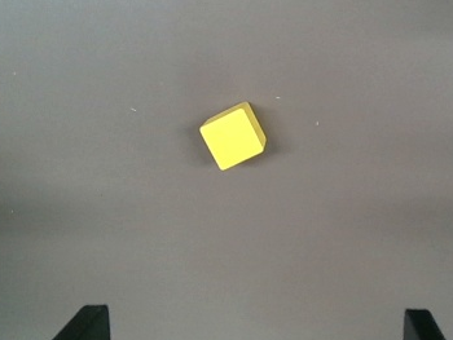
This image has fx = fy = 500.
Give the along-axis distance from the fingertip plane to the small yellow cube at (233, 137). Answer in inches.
Around 13.3 inches to go.
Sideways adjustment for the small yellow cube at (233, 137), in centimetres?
Should be 4.6 centimetres left.
